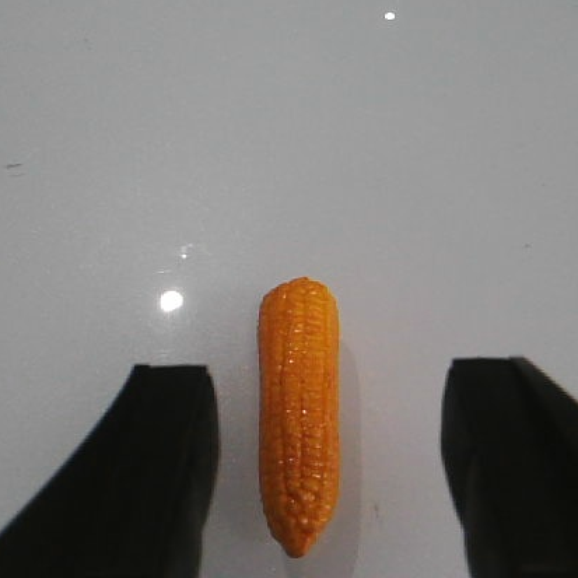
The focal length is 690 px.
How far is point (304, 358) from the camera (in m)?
0.342
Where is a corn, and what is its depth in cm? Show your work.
Location: (297, 315)
Endpoints: (261, 417), (337, 417)
Size in the image = 337 - 261 = 76 px
Actual size ≈ 3.7 cm
Distance = focal length * actual size / size in the image = 690 * 3.7 / 76 = 33.6 cm
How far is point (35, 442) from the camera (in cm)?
36.3
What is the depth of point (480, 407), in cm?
10.2
